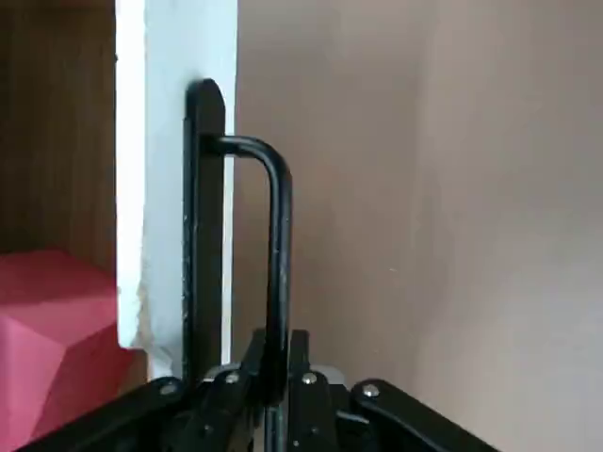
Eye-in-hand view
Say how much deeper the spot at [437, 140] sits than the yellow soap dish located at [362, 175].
I don't see a yellow soap dish.
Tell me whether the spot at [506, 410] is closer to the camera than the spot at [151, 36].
no
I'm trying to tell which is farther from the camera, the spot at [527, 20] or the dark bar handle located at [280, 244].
The spot at [527, 20], it's more distant.
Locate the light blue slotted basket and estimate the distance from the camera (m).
I don't see any light blue slotted basket in this image.
